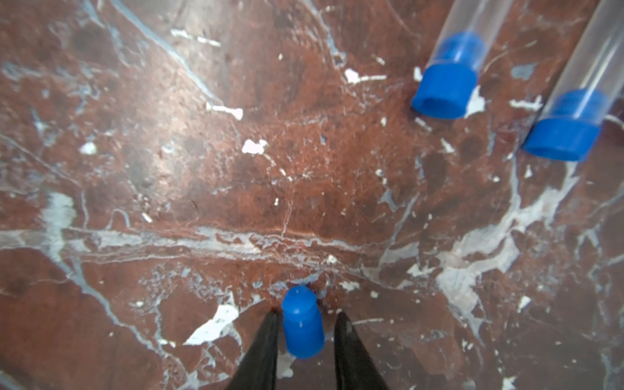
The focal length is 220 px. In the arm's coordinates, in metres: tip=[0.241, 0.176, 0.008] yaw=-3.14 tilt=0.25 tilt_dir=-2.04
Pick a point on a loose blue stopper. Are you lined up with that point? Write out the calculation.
Loose blue stopper: at (302, 326)
Spot straight below the gripper: (306, 321)
Error right in the picture ≈ -0.003 m
Error up in the picture ≈ 0.005 m, after correcting for the viewing angle (in raw pixels, the point is below the landing spot)
Picture right, in the arm's axes = (cos(yaw), sin(yaw)) = (cos(-3.14), sin(-3.14)) = (-1.000, -0.002)
Picture up, in the arm's axes = (-sin(yaw), cos(yaw)) = (0.002, -1.000)
Move = error right * picture right + error up * picture up = -0.003 * (-1.000, -0.002) + 0.005 * (0.002, -1.000) = (0.003, -0.005) m
Target = tip + move = (0.241, 0.176) + (0.003, -0.005) = (0.244, 0.171) m
Length of the move = sqrt(0.003^2 + (-0.005)^2) = 0.006 m
Lined up (within 0.02 m)? 0.006 < 0.02, so yes
